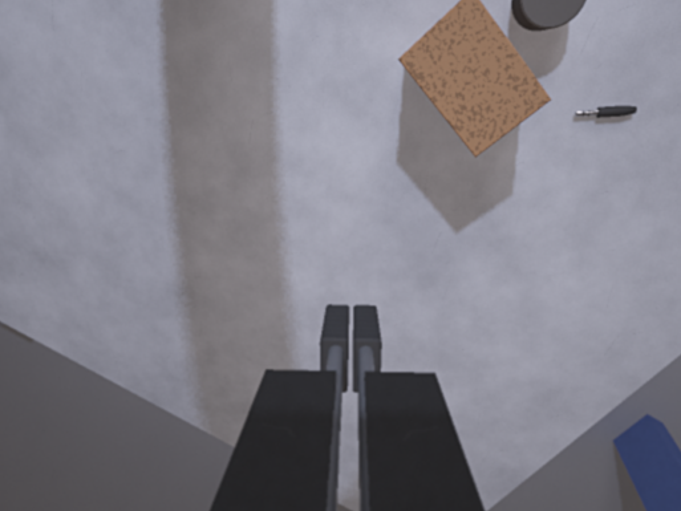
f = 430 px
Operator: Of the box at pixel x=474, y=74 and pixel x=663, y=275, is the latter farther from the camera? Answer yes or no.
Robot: yes
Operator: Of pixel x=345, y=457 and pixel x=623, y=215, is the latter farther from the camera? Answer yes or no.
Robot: no
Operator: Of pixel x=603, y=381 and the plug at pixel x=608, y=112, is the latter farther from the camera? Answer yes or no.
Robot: no
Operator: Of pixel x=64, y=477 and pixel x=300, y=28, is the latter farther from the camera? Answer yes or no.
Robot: no
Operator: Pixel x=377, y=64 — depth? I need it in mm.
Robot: 292 mm
